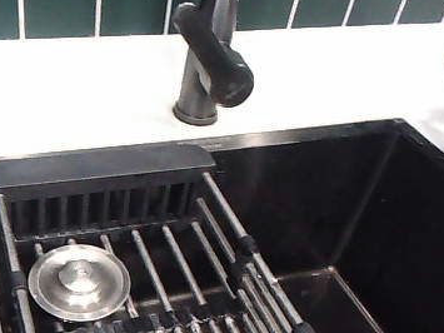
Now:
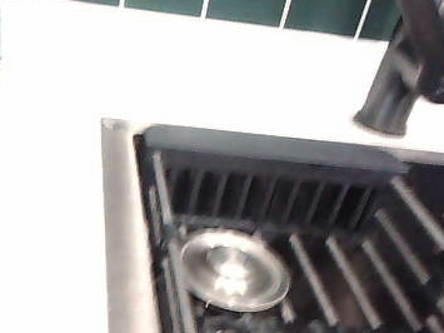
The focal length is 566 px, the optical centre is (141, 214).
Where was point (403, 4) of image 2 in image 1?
[185, 33]
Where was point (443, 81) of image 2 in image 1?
[230, 88]
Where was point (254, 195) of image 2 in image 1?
[94, 205]
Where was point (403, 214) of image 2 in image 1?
[215, 202]
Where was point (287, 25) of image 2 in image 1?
[101, 33]
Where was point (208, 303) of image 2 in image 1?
[65, 319]
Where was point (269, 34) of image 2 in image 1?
[86, 45]
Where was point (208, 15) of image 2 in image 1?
[27, 36]
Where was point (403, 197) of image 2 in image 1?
[213, 188]
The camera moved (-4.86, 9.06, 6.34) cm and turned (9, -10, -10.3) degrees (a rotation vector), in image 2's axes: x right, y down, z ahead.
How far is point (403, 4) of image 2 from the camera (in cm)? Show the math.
In image 1: (185, 33)
Lens distortion: small
Corrected for the turn = (185, 33) rotated by (-9, 10, 10.3) degrees = (307, 142)
Parallax in y = 142 - 4 = 138 px
Pixels from centre = 142 - 214 = -72 px
Depth = (focal length × move down - pixels from centre × move ahead) / parallax = (566 × 9.06 - (-72) × 6.34) / 138 = (5127.96 - (-456.48)) / 138 = 5584.44 / 138 = 40.5 cm
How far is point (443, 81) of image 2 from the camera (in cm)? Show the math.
In image 1: (230, 88)
Lens distortion: small
Corrected for the turn = (230, 88) rotated by (-9, 10, 10.3) degrees = (346, 202)
Parallax in y = 202 - 81 = 121 px
Pixels from centre = 202 - 214 = -12 px
Depth = (focal length × move down - pixels from centre × move ahead) / parallax = (566 × 9.06 - (-12) × 6.34) / 121 = (5127.96 - (-76.08)) / 121 = 5204.04 / 121 = 43.0 cm
